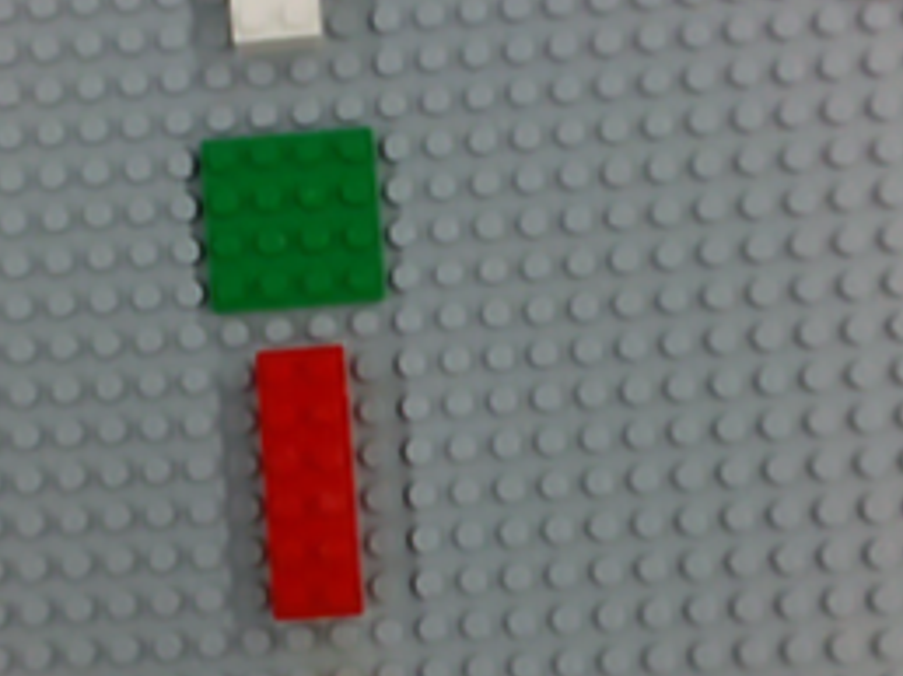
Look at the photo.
depth reading for the square green block at (292, 187)	28.5 cm
longest side of the red block at (306, 453)	4.7 cm
range to the red block at (306, 453)	27.7 cm
gripper opening for the square green block at (292, 187)	3.2 cm
the red block at (306, 453) width estimate	1.6 cm
